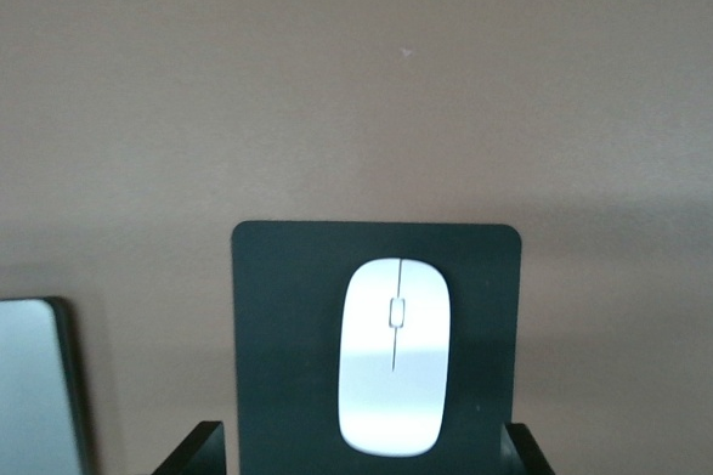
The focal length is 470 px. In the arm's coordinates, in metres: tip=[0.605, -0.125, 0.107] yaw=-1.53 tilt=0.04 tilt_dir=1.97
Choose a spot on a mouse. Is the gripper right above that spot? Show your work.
Mouse: pixel (394, 356)
Spot straight below the gripper: (379, 369)
Gap right in the image: about 0.008 m
Gap up in the image: about 0.008 m
Image right, in the arm's axes = (cos(yaw), sin(yaw)) = (cos(-1.53), sin(-1.53)) = (0.041, -0.999)
Image up, in the arm's axes = (-sin(yaw), cos(yaw)) = (0.999, 0.041)
Move = gap right * image right + gap up * image up = 0.008 * (0.041, -0.999) + 0.008 * (0.999, 0.041) = (0.008, -0.008) m
Target = tip + move = (0.605, -0.125) + (0.008, -0.008) = (0.613, -0.133) m
Length of the move = sqrt(0.008^2 + (-0.008)^2) = 0.011 m
Lined up (within 0.02 m)? 0.011 < 0.02, so yes
